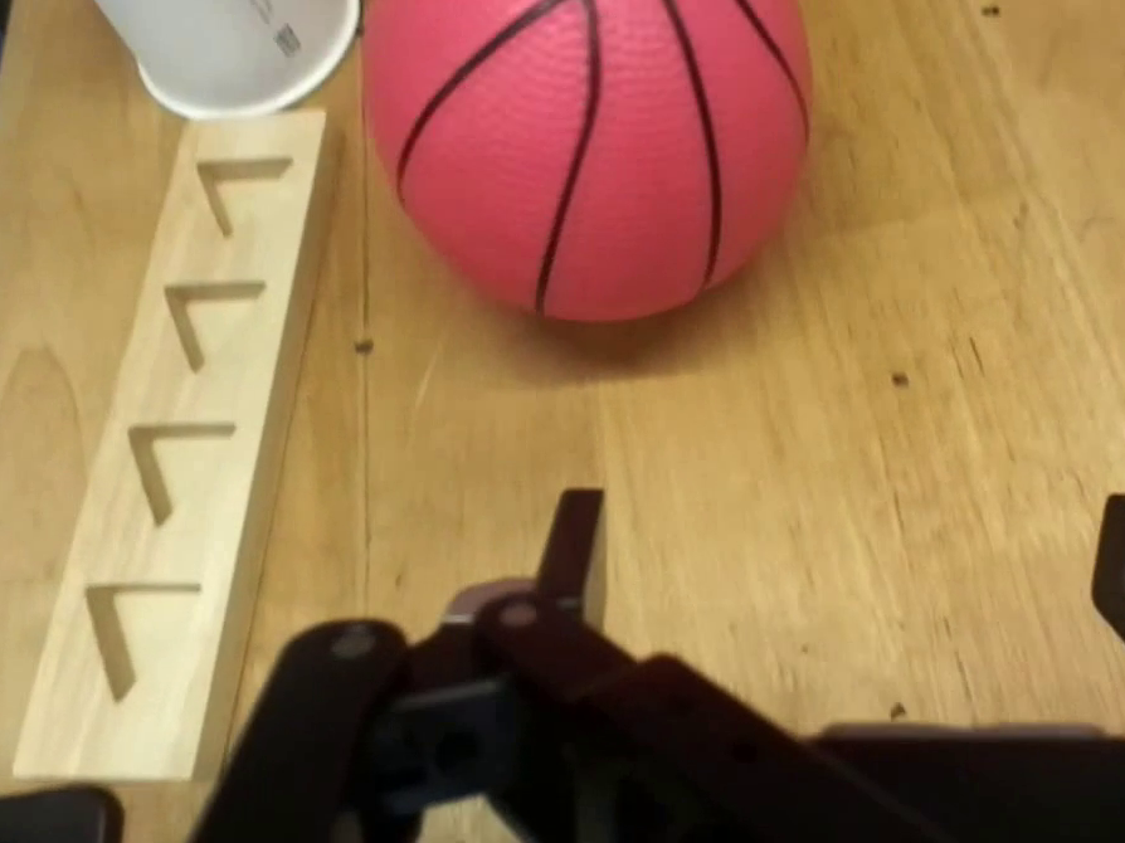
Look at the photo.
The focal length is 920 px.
**If a gradient fades the image to black at its bottom edge, which of the white cup or the wooden strip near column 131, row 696 would be dimmed more?**
the wooden strip

**In normalised coordinates running from -1 at the left edge to +1 at the right edge, is the wooden strip's horizontal coordinate negative or positive?**
negative

